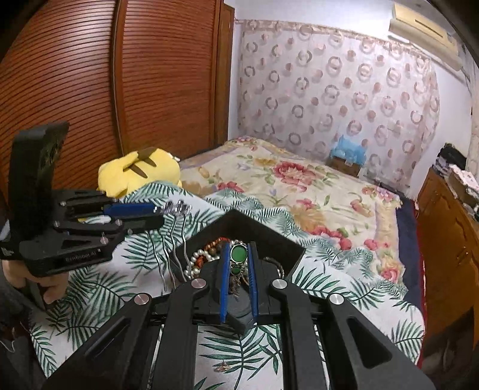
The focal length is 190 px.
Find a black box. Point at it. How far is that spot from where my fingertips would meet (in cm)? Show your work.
Where the fingertips would meet: at (240, 253), depth ≈ 12.9 cm
Black box: at (233, 225), depth ≈ 29.1 cm
Forward = object depth − fingertip depth = 29.1 − 12.9 = 16.2 cm
Right of the fingertips ≈ -0.9 cm
Down from the fingertips ≈ 0.0 cm
Total distance = √(forward² + right² + down²) = √(16.2² + (-0.9)² + 0.0²) = 16.2 cm
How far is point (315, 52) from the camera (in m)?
1.293
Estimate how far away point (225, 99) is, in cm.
188.3
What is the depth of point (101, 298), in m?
0.192
